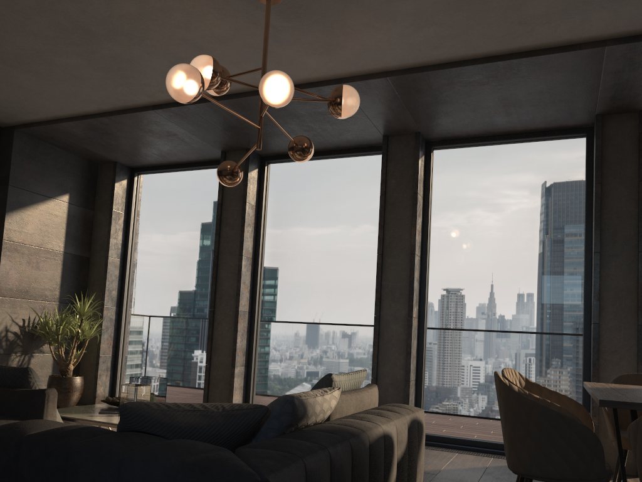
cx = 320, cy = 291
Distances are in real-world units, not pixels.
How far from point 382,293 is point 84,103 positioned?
3386mm

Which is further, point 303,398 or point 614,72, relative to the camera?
point 614,72

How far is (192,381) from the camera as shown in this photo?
21.3ft

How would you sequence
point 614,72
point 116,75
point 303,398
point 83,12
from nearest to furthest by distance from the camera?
point 303,398
point 83,12
point 614,72
point 116,75

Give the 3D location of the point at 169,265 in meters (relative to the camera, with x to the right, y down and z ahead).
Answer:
(-1.86, -0.32, 6.79)

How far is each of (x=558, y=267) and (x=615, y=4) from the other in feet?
7.58

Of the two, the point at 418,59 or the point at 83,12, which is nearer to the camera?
the point at 83,12

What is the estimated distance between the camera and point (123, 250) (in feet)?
23.1

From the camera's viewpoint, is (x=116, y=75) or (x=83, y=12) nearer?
(x=83, y=12)

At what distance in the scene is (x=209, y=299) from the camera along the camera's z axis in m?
6.51

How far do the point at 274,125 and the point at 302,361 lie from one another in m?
2.46

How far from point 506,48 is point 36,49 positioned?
355 centimetres

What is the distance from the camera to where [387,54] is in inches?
160

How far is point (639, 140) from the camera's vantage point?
4.63m

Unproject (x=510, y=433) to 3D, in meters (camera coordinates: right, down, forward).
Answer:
(0.85, 0.64, 2.49)

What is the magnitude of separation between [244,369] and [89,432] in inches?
170

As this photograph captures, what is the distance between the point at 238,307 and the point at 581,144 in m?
3.73

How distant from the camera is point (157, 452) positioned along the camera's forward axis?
1630mm

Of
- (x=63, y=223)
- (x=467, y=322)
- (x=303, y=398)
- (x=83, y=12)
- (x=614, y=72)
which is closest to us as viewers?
(x=303, y=398)

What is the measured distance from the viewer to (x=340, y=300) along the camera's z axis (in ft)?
19.2

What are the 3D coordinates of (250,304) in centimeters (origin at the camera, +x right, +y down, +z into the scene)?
(-79, 14, 621)

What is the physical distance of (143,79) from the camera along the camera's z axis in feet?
15.4

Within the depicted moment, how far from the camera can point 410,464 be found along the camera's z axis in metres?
2.86
